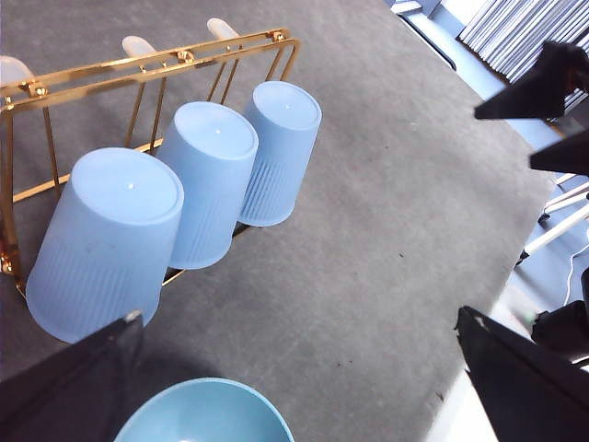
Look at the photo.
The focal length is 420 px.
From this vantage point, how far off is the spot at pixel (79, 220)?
0.212 m

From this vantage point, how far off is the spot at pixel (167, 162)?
0.277 m

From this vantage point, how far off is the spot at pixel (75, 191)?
0.209 m

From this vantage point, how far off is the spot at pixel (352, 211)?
0.513 m

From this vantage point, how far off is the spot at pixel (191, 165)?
0.266 m

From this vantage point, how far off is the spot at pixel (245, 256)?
0.409 m

